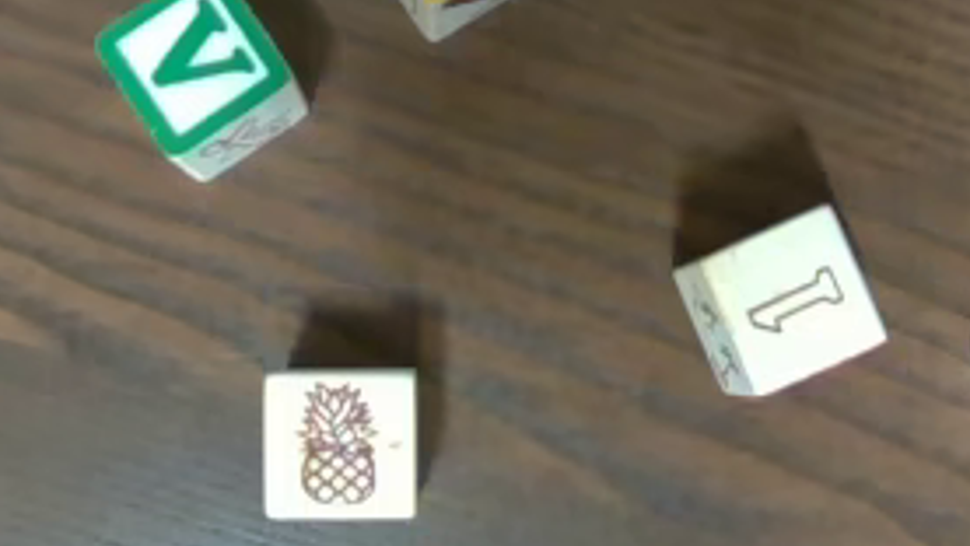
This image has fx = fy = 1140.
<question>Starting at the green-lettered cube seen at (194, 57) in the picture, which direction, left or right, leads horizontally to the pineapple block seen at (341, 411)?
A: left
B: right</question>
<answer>B</answer>
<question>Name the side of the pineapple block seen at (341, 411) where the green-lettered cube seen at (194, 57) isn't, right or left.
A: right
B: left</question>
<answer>A</answer>
